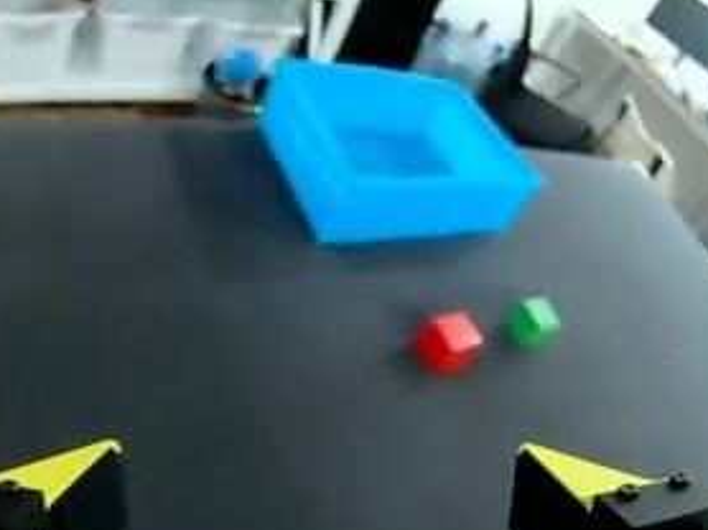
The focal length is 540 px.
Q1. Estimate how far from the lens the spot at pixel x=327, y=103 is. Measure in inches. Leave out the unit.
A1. 20.1

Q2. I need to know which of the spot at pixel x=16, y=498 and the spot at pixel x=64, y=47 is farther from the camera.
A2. spot at pixel x=64, y=47

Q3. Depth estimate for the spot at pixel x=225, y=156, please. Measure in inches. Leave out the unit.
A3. 17.6

